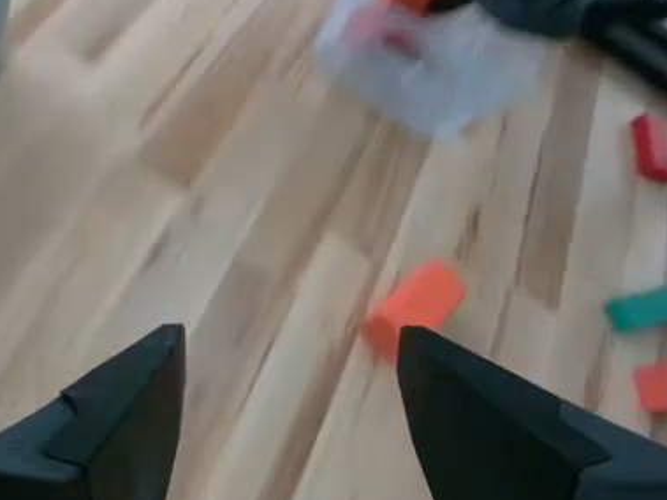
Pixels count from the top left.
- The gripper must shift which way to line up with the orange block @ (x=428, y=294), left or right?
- right
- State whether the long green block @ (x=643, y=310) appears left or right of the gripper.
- right
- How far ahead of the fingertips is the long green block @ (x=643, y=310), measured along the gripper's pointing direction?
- 277 millimeters
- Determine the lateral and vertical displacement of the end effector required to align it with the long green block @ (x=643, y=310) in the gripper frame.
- right 275 millimeters, down 123 millimeters
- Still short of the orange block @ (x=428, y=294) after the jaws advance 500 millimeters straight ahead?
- no
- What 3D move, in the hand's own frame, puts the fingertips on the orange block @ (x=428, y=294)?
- right 94 millimeters, down 81 millimeters, forward 211 millimeters
